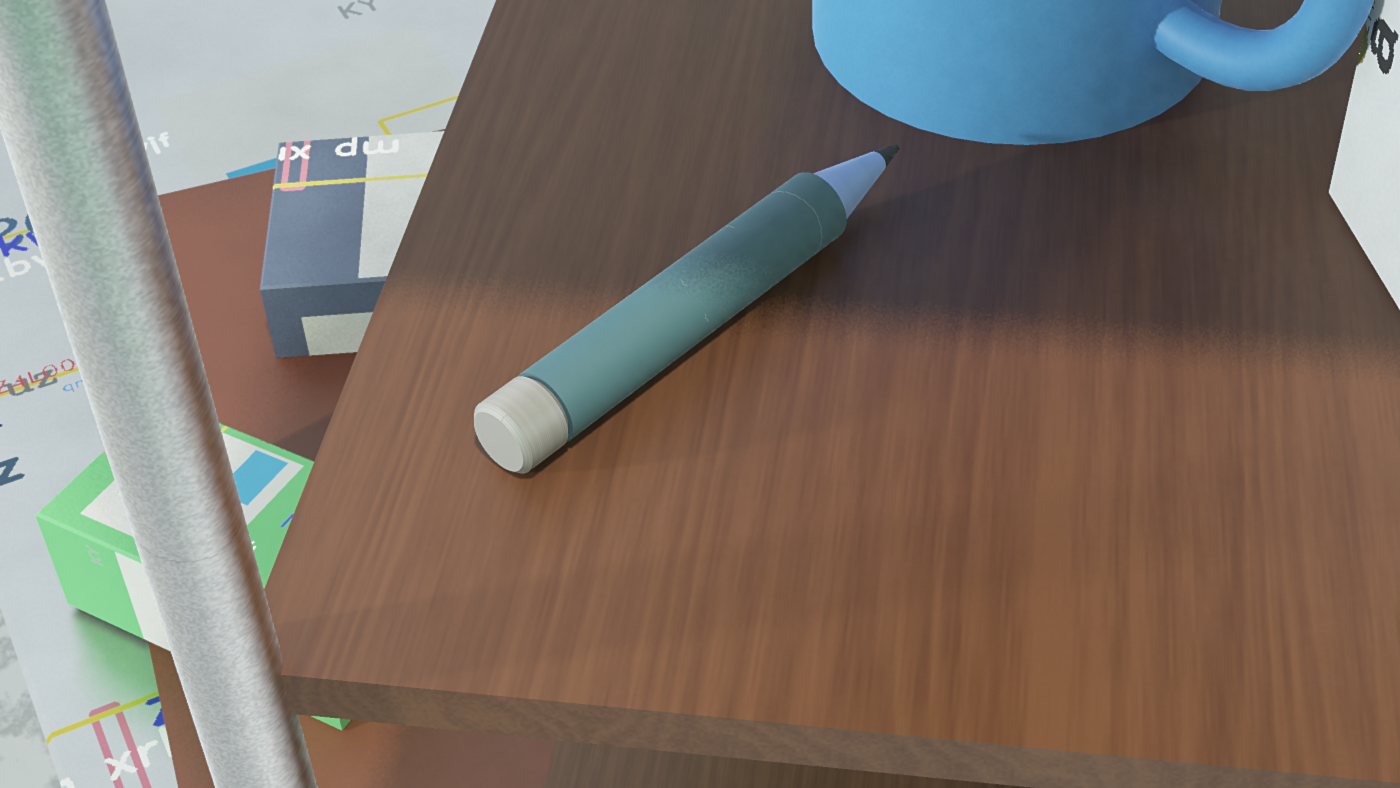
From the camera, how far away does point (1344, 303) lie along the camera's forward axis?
330 millimetres

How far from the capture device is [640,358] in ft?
1.03

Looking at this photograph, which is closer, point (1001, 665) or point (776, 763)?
point (1001, 665)

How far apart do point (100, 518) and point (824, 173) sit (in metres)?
0.28

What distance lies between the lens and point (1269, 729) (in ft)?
0.89

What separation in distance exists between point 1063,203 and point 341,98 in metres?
0.44

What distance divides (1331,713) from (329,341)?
1.376ft

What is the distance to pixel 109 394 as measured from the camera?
0.784ft

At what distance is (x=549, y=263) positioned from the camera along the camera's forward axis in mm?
344

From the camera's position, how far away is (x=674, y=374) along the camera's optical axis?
32.4 cm

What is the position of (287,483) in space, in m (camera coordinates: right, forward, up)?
(-0.109, 0.551, -0.024)

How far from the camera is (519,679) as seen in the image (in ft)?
0.92

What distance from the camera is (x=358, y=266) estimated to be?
2.059 feet

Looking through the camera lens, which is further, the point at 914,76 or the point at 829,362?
the point at 914,76

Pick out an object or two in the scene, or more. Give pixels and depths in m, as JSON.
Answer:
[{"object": "marker", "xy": [670, 314], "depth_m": 0.317}]

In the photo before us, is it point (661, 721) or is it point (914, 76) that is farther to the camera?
point (914, 76)

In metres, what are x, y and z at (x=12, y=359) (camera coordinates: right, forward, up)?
(-0.214, 0.648, 0.011)

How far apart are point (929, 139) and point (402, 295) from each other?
0.318 ft
